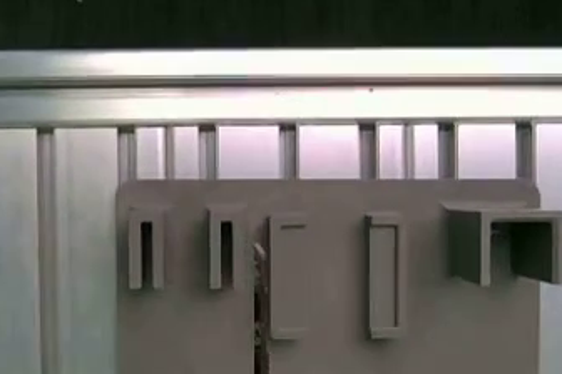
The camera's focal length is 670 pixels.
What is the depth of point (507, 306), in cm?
32.3
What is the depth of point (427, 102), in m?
0.328
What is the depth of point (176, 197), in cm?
31.8
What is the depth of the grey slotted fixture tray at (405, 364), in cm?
32.7
